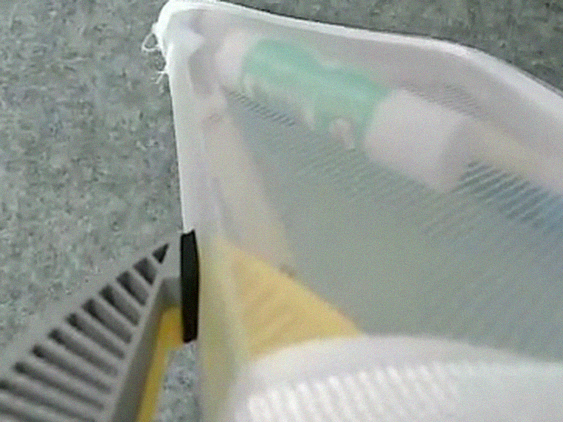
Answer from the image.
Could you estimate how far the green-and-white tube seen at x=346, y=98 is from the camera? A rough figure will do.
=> about 0.19 m
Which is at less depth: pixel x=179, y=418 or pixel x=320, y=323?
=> pixel x=320, y=323
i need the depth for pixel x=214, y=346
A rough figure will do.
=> about 0.09 m
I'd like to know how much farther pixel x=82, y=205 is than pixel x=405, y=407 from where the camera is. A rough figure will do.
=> about 0.19 m
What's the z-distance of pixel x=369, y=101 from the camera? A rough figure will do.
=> about 0.19 m
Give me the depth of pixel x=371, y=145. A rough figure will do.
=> about 0.19 m
